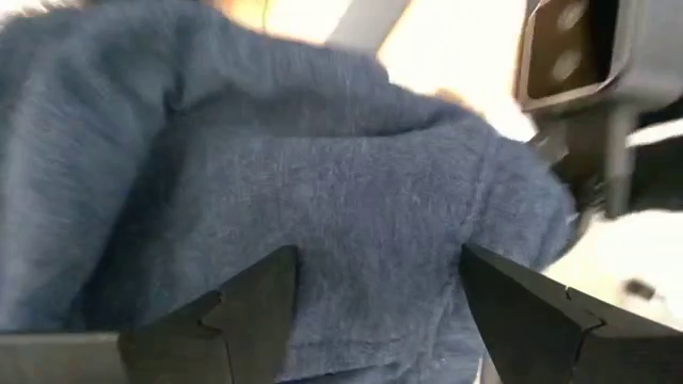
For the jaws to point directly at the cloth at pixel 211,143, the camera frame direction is up.
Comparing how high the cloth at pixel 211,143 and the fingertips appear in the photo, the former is higher.
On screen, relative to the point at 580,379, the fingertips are higher.
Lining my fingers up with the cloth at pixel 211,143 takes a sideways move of 5 centimetres left.
